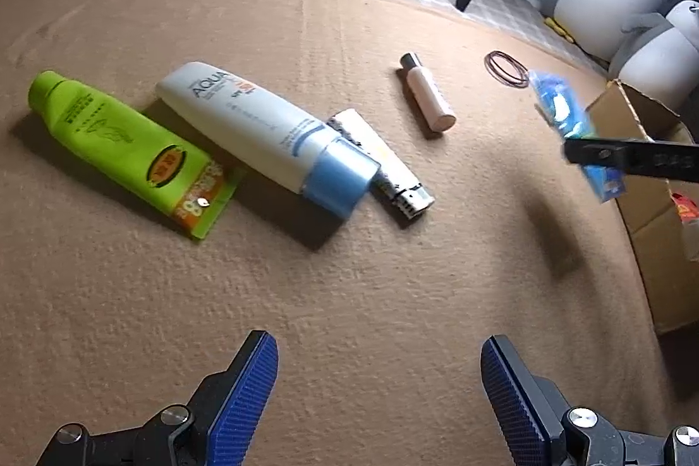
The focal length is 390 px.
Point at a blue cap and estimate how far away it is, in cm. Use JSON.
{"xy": [340, 178], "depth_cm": 19.6}
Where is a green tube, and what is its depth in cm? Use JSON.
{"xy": [133, 150], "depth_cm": 17.5}
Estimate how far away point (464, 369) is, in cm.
20.4
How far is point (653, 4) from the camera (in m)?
0.389
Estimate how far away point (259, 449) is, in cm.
15.1
